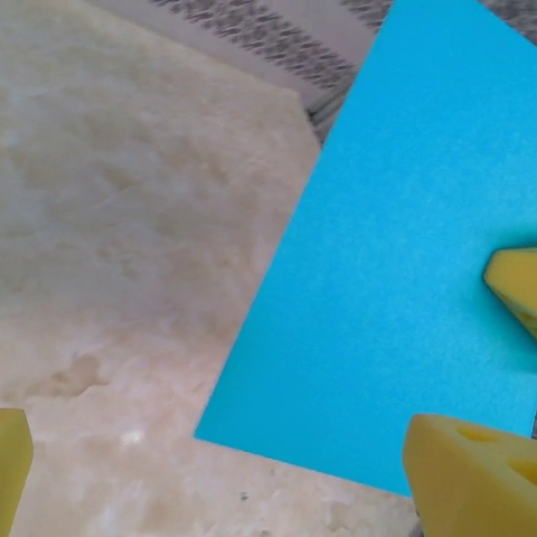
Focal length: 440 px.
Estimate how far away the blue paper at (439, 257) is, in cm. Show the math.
Actual size ≈ 18.8 cm
Opposite edges: (343, 476), (532, 46)
Size in the image = √((532 − 343)² + (476 − 46)²) = 470 px
Depth = focal length × actual size ÷ size in the image = 440 × 18.8 ÷ 470 = 17.6 cm
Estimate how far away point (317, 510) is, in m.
0.429
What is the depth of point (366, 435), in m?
0.173
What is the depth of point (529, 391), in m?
0.198
